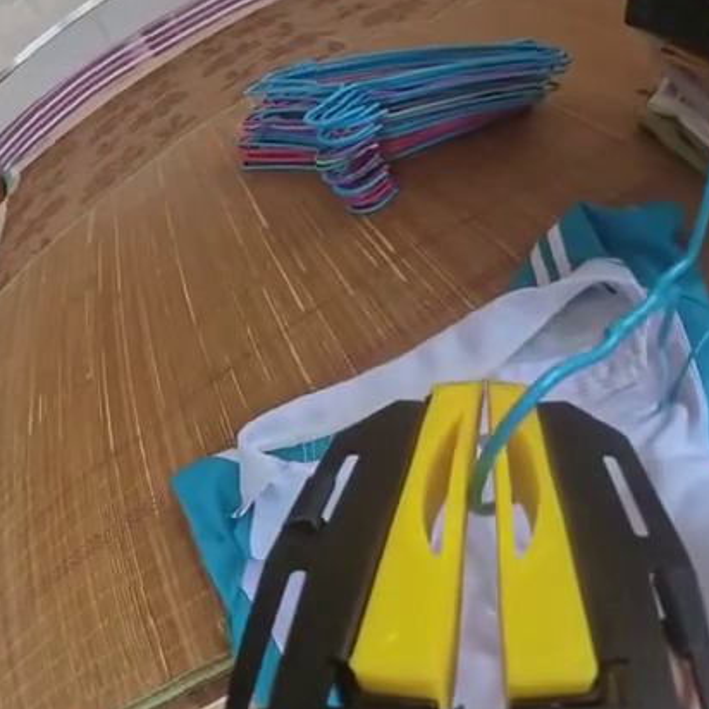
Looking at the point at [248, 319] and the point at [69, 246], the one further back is the point at [69, 246].
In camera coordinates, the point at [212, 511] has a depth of 38.0 cm.
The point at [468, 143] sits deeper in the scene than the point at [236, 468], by 22.1 cm.
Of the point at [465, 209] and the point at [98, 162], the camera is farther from the point at [98, 162].
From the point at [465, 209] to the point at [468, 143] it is 14.0 cm.
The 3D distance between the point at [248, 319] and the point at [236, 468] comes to 21.9 cm.
